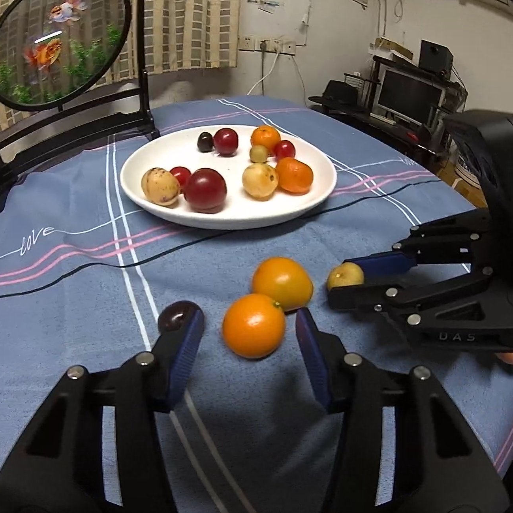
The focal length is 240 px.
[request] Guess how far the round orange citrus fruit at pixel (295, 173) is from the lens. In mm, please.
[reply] 246
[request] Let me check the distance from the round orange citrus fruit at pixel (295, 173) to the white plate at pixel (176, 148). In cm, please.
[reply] 18.9
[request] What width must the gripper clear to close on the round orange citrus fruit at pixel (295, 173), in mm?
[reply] 42
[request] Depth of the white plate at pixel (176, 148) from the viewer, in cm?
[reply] 32.7
